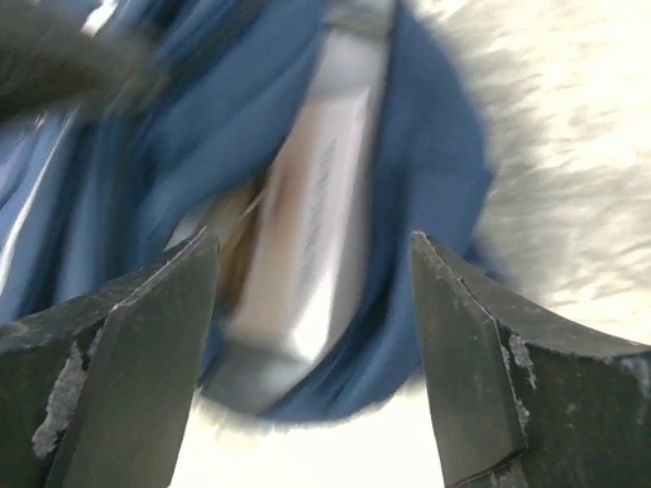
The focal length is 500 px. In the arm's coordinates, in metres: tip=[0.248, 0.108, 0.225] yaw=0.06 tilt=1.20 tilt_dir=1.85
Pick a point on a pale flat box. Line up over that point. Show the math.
Pale flat box: at (320, 197)
Where the gripper would land: (486, 284)
Offset right in the image ≈ -0.049 m
Offset up in the image ≈ 0.038 m
Image right, in the arm's axes = (cos(yaw), sin(yaw)) = (cos(0.06), sin(0.06)) = (0.998, 0.060)
Image up, in the arm's axes = (-sin(yaw), cos(yaw)) = (-0.060, 0.998)
Move = offset right × image right + offset up × image up = -0.049 × (0.998, 0.060) + 0.038 × (-0.060, 0.998) = (-0.051, 0.035) m
New position = tip + move = (0.248, 0.108) + (-0.051, 0.035) = (0.197, 0.143) m
Length of the move = √((-0.051)² + 0.035²) = 0.062 m
Lined up before moving (within 0.02 m)? 0.062 ≥ 0.02, so no
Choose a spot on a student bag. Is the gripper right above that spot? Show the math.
Student bag: at (434, 134)
Where the gripper would land: (486, 284)
Offset right in the image ≈ -0.001 m
Offset up in the image ≈ 0.078 m
Image right, in the arm's axes = (cos(yaw), sin(yaw)) = (cos(0.06), sin(0.06)) = (0.998, 0.060)
Image up, in the arm's axes = (-sin(yaw), cos(yaw)) = (-0.060, 0.998)
Move = offset right × image right + offset up × image up = -0.001 × (0.998, 0.060) + 0.078 × (-0.060, 0.998) = (-0.006, 0.078) m
New position = tip + move = (0.248, 0.108) + (-0.006, 0.078) = (0.242, 0.186) m
Length of the move = √((-0.006)² + 0.078²) = 0.078 m
Lined up (within 0.02 m)? 0.078 ≥ 0.02, so no
